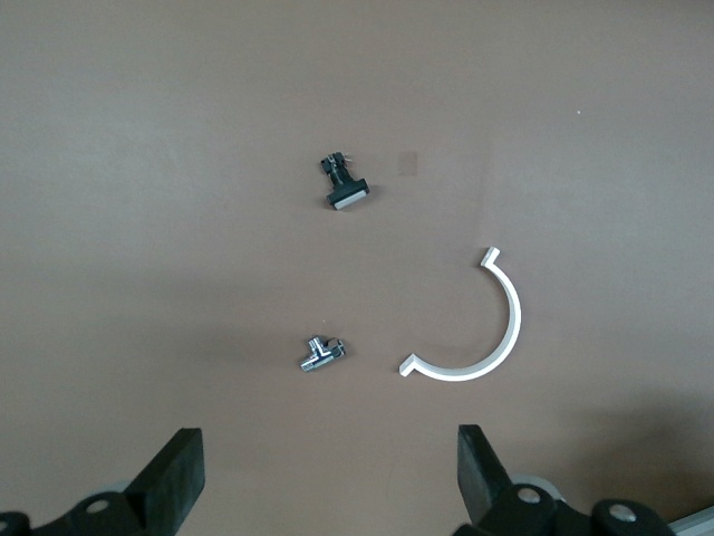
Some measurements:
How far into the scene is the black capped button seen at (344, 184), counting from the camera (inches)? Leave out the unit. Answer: 20.2
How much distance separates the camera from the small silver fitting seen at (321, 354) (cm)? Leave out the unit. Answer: 53.8
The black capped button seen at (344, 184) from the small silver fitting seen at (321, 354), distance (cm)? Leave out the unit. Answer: 20.9
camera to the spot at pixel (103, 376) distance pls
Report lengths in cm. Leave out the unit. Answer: 57.1
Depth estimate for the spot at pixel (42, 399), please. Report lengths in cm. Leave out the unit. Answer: 57.5
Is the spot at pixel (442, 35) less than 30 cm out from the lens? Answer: no
